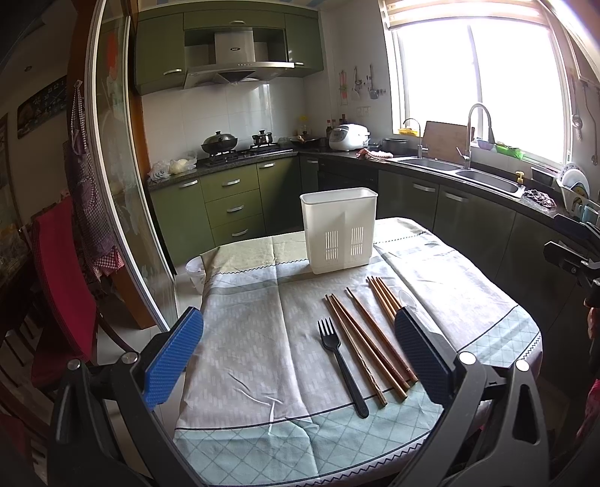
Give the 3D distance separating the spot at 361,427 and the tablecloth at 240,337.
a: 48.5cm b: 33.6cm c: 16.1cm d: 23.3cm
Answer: d: 23.3cm
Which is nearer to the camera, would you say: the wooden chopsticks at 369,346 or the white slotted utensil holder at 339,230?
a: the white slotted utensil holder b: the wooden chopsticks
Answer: b: the wooden chopsticks
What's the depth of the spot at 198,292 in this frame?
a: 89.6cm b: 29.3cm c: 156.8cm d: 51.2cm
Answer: c: 156.8cm
